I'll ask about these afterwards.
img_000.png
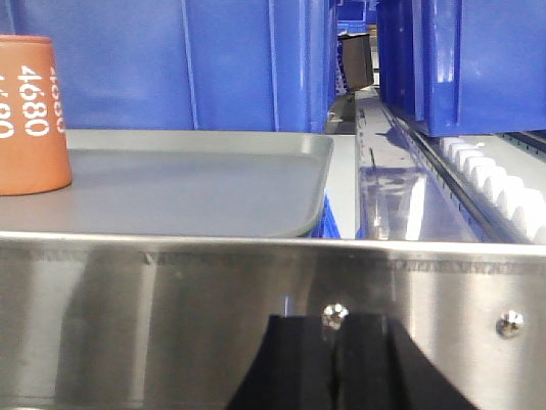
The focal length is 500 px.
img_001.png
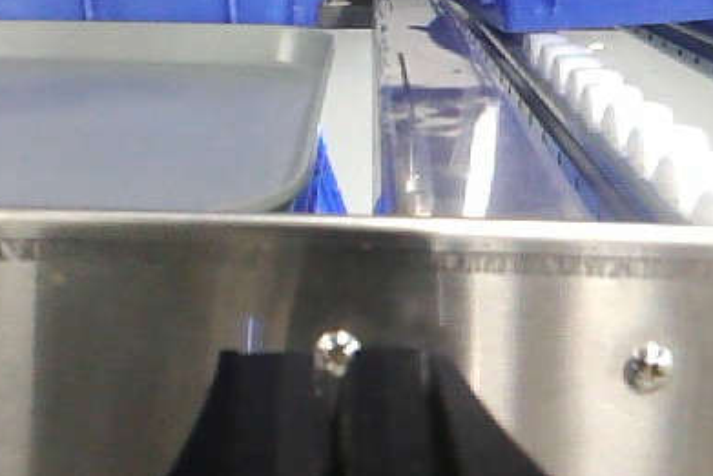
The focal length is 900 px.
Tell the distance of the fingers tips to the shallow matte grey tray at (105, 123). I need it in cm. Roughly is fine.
21cm

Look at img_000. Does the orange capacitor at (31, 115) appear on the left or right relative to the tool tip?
left

